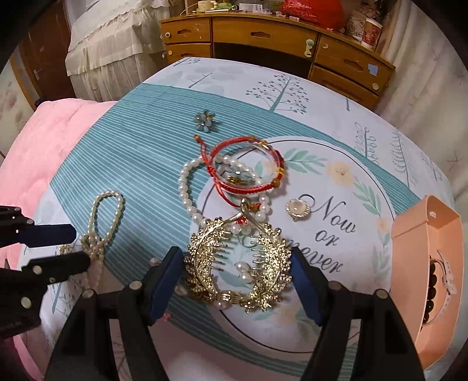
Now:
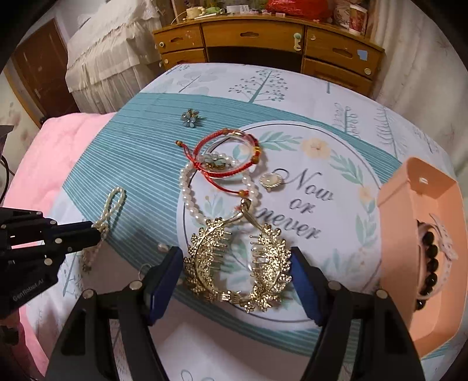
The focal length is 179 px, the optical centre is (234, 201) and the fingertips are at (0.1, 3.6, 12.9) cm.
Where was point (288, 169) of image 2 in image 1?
[314, 196]
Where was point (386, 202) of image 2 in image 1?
[401, 235]
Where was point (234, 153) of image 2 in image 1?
[257, 170]
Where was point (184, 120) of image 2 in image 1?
[197, 122]
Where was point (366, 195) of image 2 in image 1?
[383, 227]
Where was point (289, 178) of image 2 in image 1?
[315, 207]
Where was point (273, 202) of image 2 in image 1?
[300, 233]
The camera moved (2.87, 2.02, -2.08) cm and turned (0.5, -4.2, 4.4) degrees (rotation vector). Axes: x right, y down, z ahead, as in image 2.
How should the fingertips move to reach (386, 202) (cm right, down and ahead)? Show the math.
Match in image 1: (401, 235)
Lens distortion: too large to triangulate
Depth ~ 12.0 cm
Right of the camera ~ 13.8 cm
Down from the camera ~ 0.1 cm
Offset = (right, down, depth) - fingertips = (13.8, 0.1, 12.0) - (0.1, 3.6, 12.9) = (13.7, -3.5, -0.9) cm
Would closing now pinch that exact spot? no
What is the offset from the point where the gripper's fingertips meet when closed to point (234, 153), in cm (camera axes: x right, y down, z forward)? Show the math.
Match in image 1: (257, 170)
Lens distortion: small
With the camera's turn undone = (257, 170) rotated by (-0.5, 4.2, -4.4) degrees = (268, 169)
Parallax in x = 268 - 234 = 34 px
Pixels from centre = 268 - 234 = 34 px
Depth = (focal length * move right - pixels from centre * move ahead) / parallax = (179 * 2.87 - 34 * (-2.08)) / 34 = (513.73 - (-70.72)) / 34 = 584.45 / 34 = 17.2 cm
Right of the camera = (x - centre x) * depth / focal length = (234 - 234) * 17.2 / 179 = 0.0 cm
Down from the camera = (y - centre y) * depth / focal length = (153 - 201) * 17.2 / 179 = -4.6 cm
Offset = (right, down, depth) - fingertips = (0.0, -4.6, 17.2) - (0.1, 3.6, 12.9) = (-0.1, -8.2, 4.3) cm
Would closing now pinch that exact spot? no
